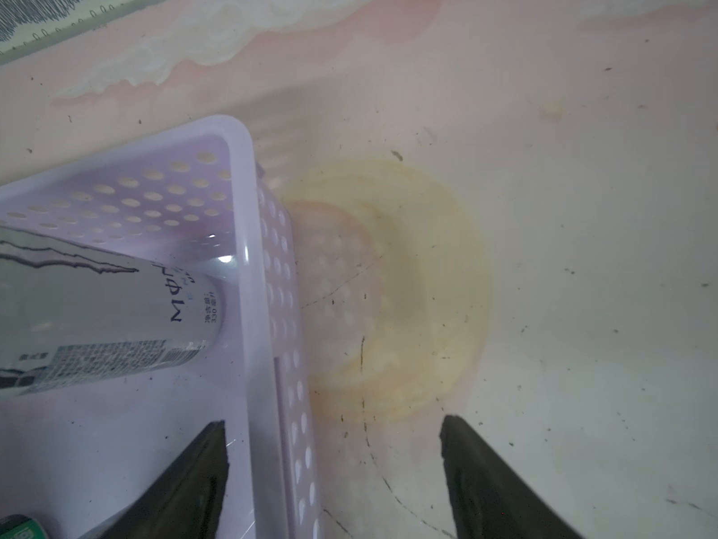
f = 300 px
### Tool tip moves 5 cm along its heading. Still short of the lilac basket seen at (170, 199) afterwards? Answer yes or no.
Yes.

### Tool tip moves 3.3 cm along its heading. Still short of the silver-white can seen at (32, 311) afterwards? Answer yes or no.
No.

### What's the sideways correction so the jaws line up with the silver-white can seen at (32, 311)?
Left: 9.8 cm.

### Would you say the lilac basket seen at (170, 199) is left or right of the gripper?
Left.

